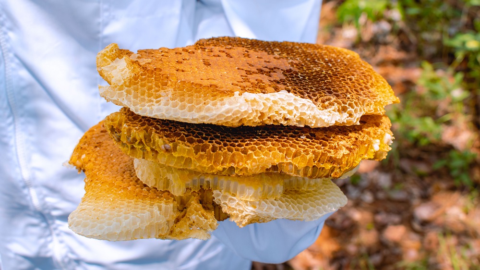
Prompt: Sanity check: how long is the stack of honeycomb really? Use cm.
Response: about 24.5 centimeters

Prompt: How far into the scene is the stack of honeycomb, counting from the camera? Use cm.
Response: about 41.2 centimeters

